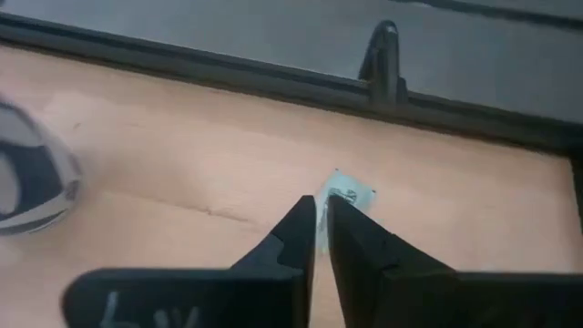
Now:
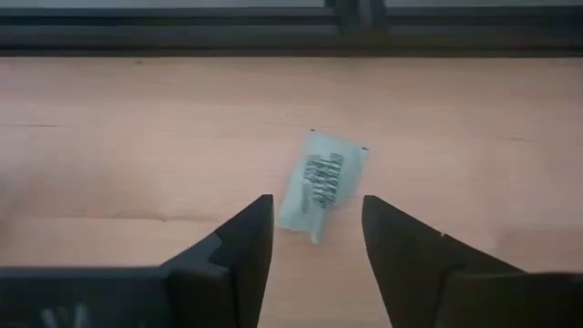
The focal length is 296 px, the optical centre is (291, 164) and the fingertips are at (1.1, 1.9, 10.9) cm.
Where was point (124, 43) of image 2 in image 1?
[206, 76]
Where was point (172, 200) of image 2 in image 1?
[217, 200]
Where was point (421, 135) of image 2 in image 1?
[418, 189]
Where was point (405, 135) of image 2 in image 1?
[406, 186]
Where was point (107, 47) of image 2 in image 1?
[192, 77]
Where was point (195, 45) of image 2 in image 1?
[258, 88]
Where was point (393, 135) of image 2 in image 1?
[398, 185]
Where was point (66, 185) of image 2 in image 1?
[141, 173]
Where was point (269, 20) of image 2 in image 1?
[317, 82]
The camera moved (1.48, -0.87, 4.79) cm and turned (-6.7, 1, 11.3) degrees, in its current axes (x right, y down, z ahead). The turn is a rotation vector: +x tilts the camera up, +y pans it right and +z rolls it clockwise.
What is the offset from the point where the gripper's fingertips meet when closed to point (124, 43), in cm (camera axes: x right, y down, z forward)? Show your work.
In image 1: (206, 76)
Lens distortion: small
With the camera's turn undone = (206, 76) rotated by (6.7, -1, -11.3) degrees = (177, 57)
Disparity in x = 177 - 124 = 53 px
Pixels from centre = 177 - 291 = -114 px
Depth = (focal length * move right - pixels from centre * move ahead) / disparity = (296 * 1.48 - (-114) * 4.79) / 53 = (438.08 - (-546.06)) / 53 = 984.14 / 53 = 18.6 cm
Right of the camera = (x - centre x) * depth / focal length = (124 - 291) * 18.6 / 296 = -10.5 cm
Down from the camera = (y - centre y) * depth / focal length = (43 - 164) * 18.6 / 296 = -7.6 cm
From the fingertips = (right, down, depth) - fingertips = (-10.5, -7.6, 18.6) - (1.1, 1.9, 10.9) = (-11.6, -9.5, 7.7) cm
Is that point where the fingertips would close? no
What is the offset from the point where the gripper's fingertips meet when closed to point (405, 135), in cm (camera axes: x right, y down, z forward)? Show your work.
In image 1: (406, 186)
Lens distortion: small
With the camera's turn undone = (406, 186) rotated by (6.7, -1, -11.3) degrees = (399, 129)
Disparity in x = 399 - 405 = -6 px, too small to triangulate
Estimated depth: about 16.6 cm
Right of the camera = (x - centre x) * depth / focal length = (405 - 291) * 16.6 / 296 = 6.4 cm
Down from the camera = (y - centre y) * depth / focal length = (135 - 164) * 16.6 / 296 = -1.6 cm
From the fingertips = (right, down, depth) - fingertips = (6.4, -1.6, 16.6) - (1.1, 1.9, 10.9) = (5.3, -3.5, 5.7) cm
Is that point where the fingertips would close? no
